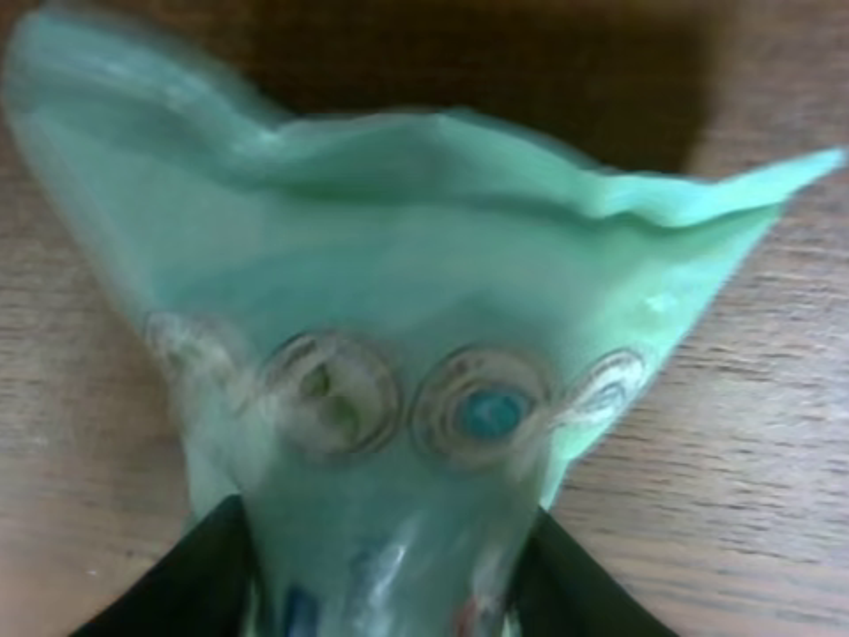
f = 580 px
offset to the teal plastic packet, gripper frame - 5 mm right, 45 mm up, 8 mm back.
